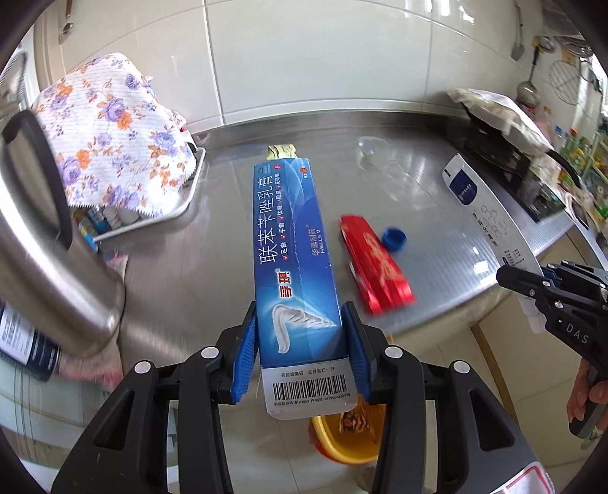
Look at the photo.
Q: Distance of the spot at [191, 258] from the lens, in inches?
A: Roughly 11.4 inches from the viewpoint.
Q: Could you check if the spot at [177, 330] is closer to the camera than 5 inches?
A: nope
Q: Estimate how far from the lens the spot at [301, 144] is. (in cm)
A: It's about 49.5 centimetres away.
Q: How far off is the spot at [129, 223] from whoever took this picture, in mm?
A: About 325 millimetres.
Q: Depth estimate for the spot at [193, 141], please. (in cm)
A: The spot at [193, 141] sits about 46.0 centimetres away.
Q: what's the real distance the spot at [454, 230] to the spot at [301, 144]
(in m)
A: I get 0.369 metres.
